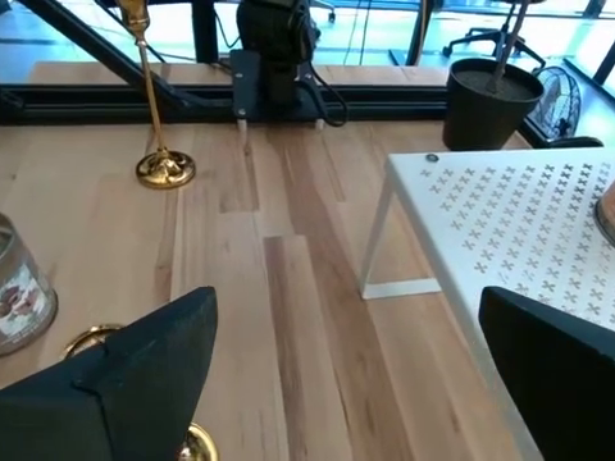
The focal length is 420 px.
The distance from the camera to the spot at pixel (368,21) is 3.057m.
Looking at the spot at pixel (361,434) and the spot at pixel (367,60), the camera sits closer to the spot at pixel (361,434).
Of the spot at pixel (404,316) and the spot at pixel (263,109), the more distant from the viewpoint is the spot at pixel (263,109).
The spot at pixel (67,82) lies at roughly 0.616m from the camera.
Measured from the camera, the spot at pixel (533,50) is 3.053m away.
